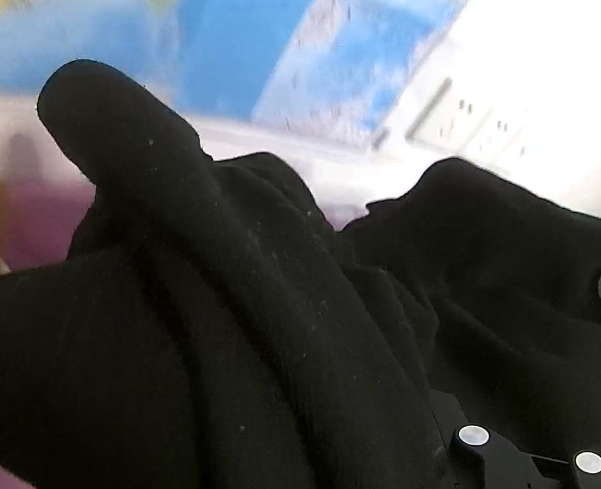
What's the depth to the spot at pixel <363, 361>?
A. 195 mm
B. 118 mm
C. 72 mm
C
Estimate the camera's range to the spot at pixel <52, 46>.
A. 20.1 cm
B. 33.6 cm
A
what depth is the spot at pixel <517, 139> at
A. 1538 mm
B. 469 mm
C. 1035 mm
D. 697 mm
B
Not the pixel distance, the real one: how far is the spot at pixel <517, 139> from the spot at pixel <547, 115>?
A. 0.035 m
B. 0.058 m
B
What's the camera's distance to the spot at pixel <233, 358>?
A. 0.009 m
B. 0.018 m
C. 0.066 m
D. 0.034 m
C
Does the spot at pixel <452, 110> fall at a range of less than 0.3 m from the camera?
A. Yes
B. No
B
